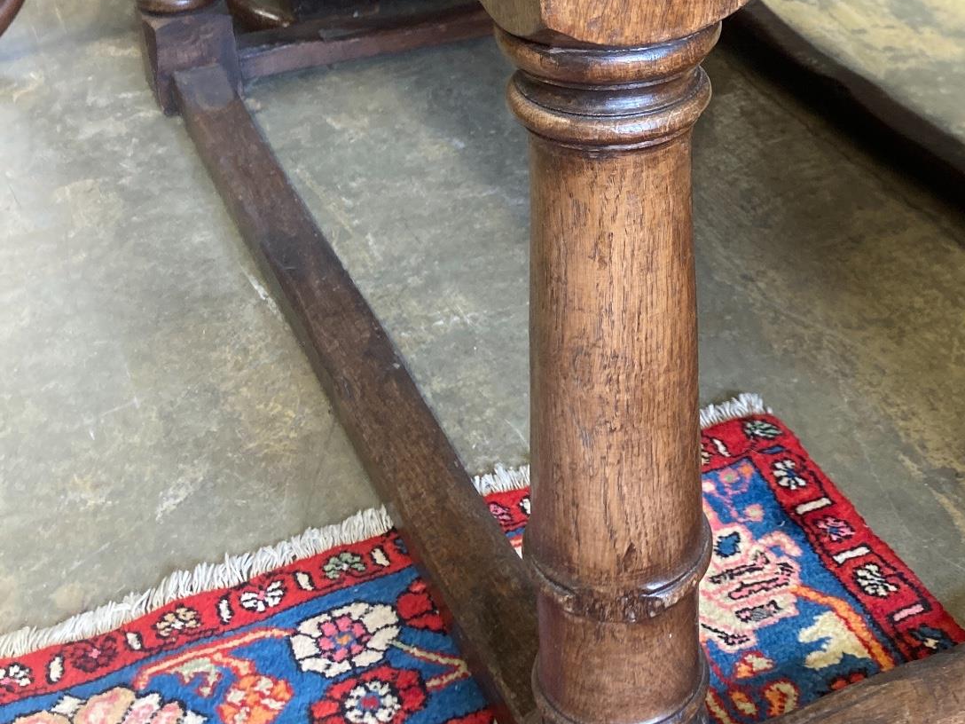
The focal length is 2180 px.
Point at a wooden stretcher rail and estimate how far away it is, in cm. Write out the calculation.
Position in the image: (372, 393)
Opposite edges: (193, 71), (531, 704)
Apparent size = sqrt((531 - 193)**2 + (704 - 71)**2) = 718 px
Real size ~ 48.2 cm
Distance = focal length * real size / apparent size = 2180 * 48.2 / 718 = 146.3 cm
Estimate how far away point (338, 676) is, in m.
1.29
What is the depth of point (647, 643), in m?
1.08
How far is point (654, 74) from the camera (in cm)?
94.5
